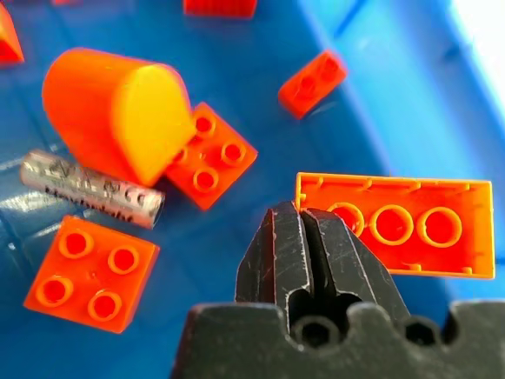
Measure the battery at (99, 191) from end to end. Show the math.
True span ≈ 5.0 cm
Edge pixels: (21, 164), (159, 212)
Span in pixels = √((159 - 21)² + (212 - 164)²) = 146 px
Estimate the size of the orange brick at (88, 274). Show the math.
True span ≈ 3.3 cm
Edge pixels: (45, 258), (140, 295)
Span in pixels = √((140 - 45)² + (295 - 258)²) = 102 px
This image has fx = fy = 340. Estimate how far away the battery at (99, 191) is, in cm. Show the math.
Distance = focal length × true span / span in pixels = 340 × 5.0 / 146 = 11.6 cm
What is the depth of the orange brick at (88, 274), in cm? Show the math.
Distance = focal length × true span / span in pixels = 340 × 3.3 / 102 = 11.0 cm
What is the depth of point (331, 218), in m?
0.088
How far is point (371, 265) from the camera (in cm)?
7.1
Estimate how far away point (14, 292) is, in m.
0.117
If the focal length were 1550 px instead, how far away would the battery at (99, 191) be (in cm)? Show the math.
Distance = focal length × true span / span in pixels = 1550 × 5.0 / 146 = 53.1 cm
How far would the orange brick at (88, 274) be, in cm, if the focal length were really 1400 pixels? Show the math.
Distance = focal length × true span / span in pixels = 1400 × 3.3 / 102 = 45.3 cm
